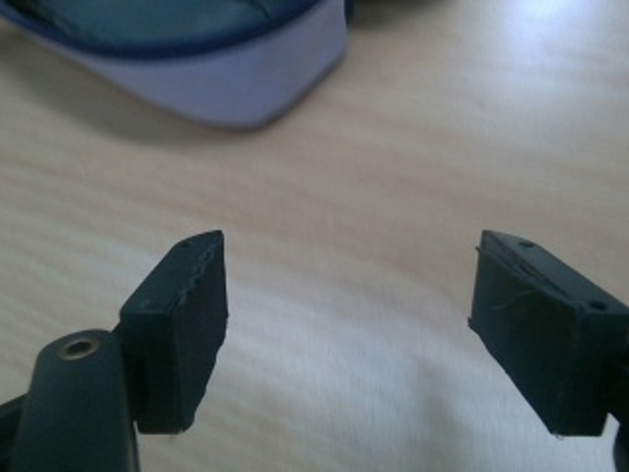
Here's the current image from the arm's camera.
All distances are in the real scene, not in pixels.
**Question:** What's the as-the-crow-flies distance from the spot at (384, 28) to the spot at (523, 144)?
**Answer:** Close to 10.8 cm.

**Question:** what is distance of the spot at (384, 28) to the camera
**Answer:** Maybe 24.0 cm.

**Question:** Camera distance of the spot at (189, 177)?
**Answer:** Looks like 18.5 cm.

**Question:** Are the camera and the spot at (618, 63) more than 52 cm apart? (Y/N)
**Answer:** N

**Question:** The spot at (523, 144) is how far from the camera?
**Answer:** Depth: 18.4 cm.

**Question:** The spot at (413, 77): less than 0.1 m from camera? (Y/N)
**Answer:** N

